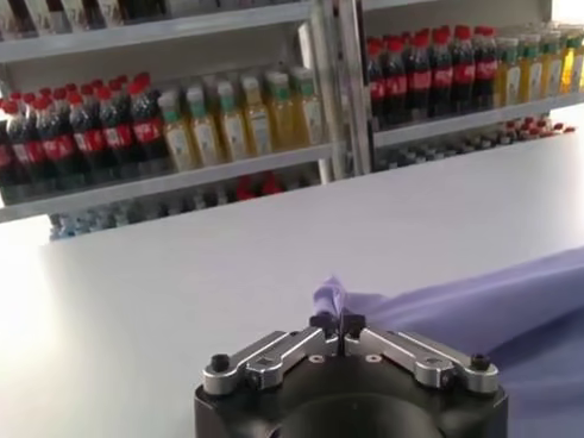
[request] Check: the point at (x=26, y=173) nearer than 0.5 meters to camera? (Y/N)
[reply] N
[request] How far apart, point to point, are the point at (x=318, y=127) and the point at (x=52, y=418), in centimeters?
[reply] 93.0 centimeters
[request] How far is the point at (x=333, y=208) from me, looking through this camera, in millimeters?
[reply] 488 millimeters
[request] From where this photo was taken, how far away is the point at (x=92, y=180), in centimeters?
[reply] 103.1 centimeters
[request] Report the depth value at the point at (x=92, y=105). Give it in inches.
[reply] 38.8 inches
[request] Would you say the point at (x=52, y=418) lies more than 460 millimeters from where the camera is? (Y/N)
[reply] N
